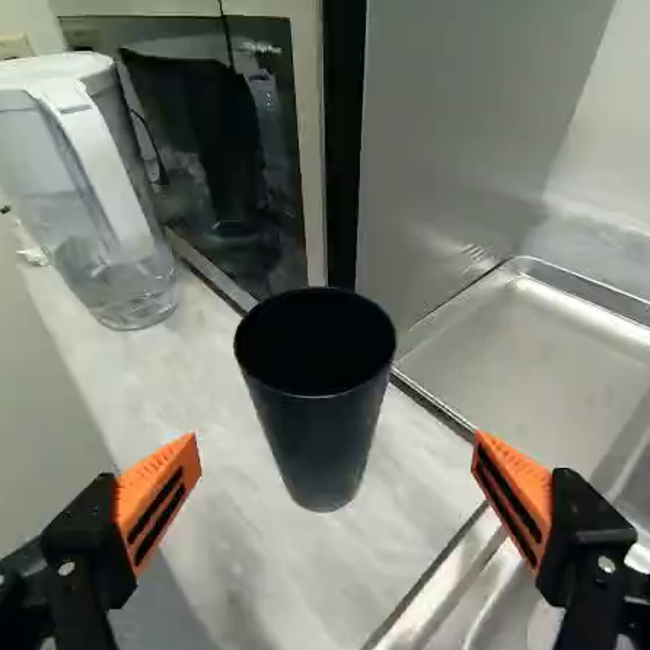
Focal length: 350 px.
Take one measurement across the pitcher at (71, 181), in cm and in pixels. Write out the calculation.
Physical size ≈ 12.4 cm
Opposite edges: (19, 217), (130, 143)
Size in pixels = √((130 − 19)² + (217 − 143)²) = 133 px
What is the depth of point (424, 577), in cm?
25.1
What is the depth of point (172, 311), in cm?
45.9
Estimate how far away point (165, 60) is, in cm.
26.6
